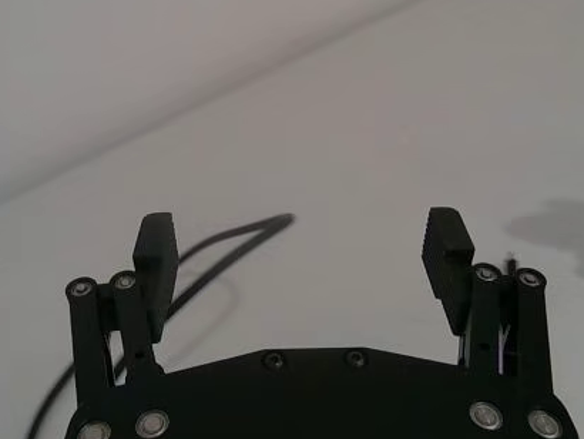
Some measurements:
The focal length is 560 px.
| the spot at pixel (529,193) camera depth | 391 millimeters. |
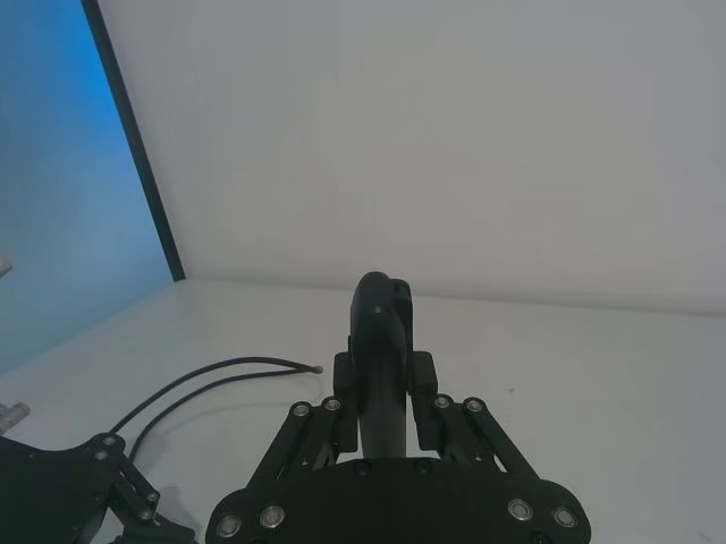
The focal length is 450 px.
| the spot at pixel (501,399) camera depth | 408 millimeters. |
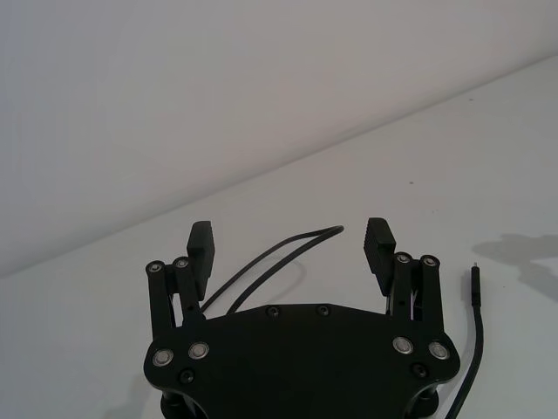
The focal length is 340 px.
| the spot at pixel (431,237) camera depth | 376 millimeters. |
